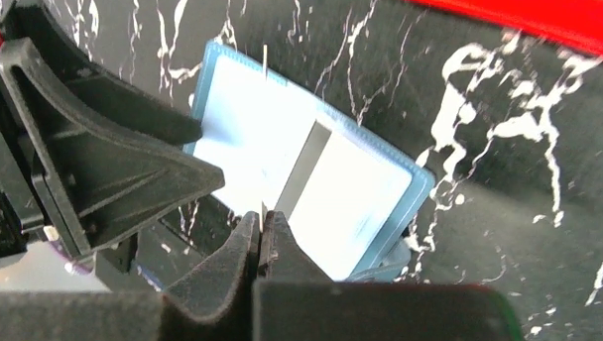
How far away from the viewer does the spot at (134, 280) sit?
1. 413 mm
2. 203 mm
1
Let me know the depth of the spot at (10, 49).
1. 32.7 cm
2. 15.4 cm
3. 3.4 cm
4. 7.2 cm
2
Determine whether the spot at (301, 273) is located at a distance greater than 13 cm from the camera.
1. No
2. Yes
1
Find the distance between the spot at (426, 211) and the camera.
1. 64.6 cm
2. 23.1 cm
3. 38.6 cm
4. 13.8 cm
2
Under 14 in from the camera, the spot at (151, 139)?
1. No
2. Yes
2
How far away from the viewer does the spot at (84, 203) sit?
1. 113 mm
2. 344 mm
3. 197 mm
3
